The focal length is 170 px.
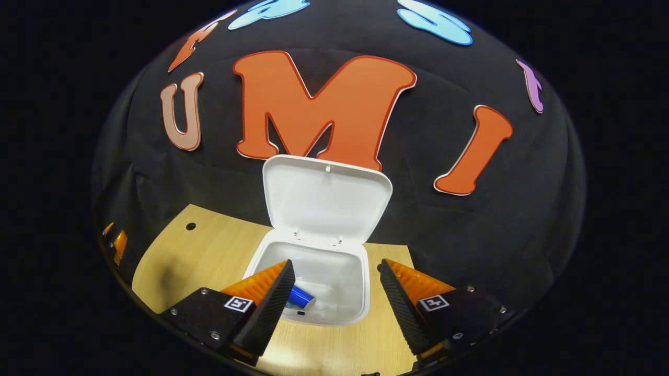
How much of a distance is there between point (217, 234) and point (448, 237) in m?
0.917

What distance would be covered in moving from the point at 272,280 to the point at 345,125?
29.3cm

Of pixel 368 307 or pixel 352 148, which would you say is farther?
pixel 352 148

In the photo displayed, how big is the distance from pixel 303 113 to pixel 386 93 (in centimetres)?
15.6

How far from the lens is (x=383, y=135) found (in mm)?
300

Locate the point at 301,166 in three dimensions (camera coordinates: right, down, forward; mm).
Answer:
(-44, -39, 211)

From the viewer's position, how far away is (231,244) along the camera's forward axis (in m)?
0.521

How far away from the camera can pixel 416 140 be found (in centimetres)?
30.2

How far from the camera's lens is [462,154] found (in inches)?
11.90

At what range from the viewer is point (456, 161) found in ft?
1.050

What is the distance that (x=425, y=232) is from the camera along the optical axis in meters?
0.523

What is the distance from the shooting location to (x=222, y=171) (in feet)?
1.372

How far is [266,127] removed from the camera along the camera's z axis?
0.301 meters

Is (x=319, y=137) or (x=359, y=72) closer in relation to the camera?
(x=359, y=72)

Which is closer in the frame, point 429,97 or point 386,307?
point 429,97

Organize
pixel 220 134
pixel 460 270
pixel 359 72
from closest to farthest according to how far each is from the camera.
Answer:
pixel 359 72, pixel 220 134, pixel 460 270

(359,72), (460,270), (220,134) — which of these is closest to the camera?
(359,72)

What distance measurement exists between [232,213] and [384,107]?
2.181ft

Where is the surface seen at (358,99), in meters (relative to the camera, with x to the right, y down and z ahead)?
(0.041, -0.185, 0.249)

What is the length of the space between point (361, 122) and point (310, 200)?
7.28 inches

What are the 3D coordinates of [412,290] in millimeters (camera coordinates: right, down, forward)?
(50, 72, 82)

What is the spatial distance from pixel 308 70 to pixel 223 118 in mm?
238

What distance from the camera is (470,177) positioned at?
1.121ft
